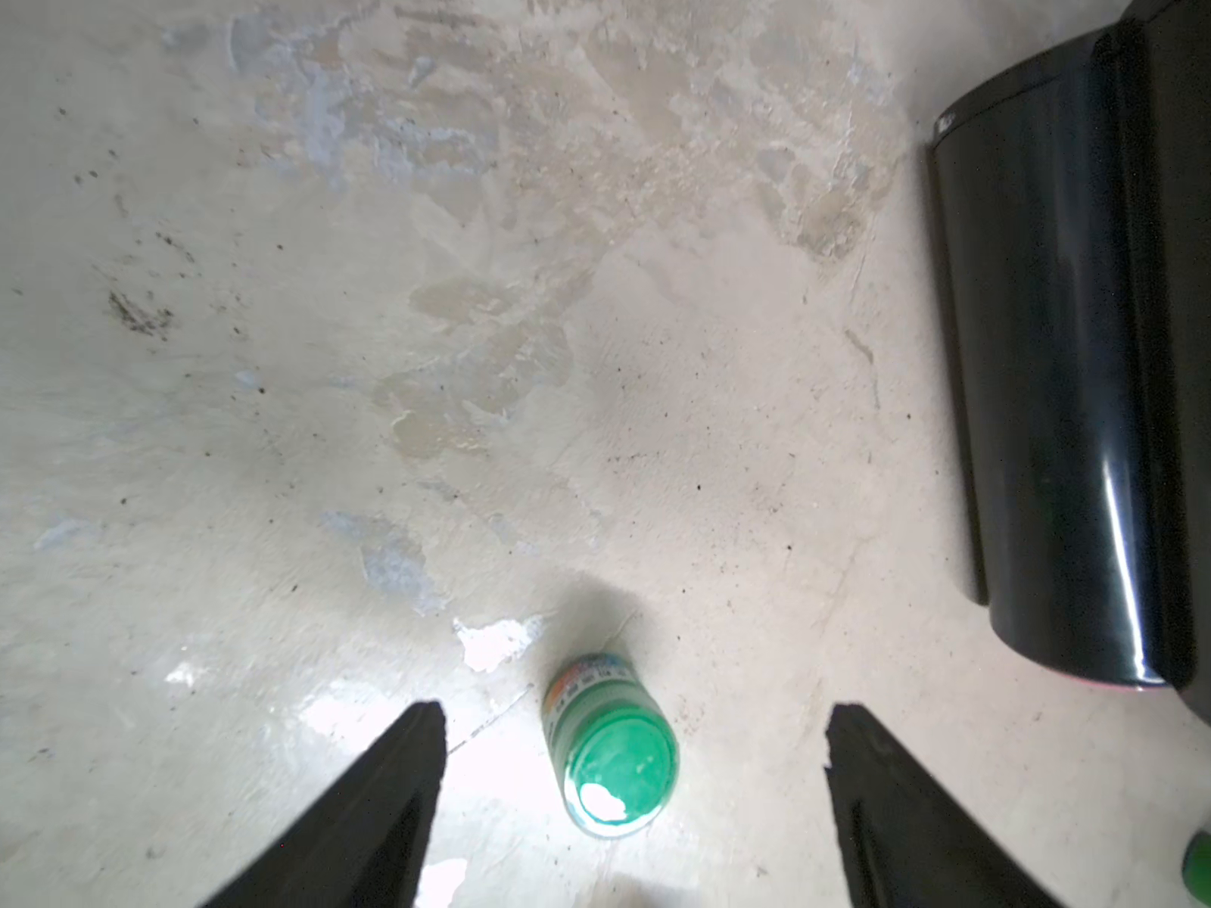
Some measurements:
Tell me how wide the green-lidded jar at (607, 729) is. I need it in cm. Round it.
Answer:
3
Depth reading at the green-lidded jar at (607, 729), in cm? Round it.
Answer:
13
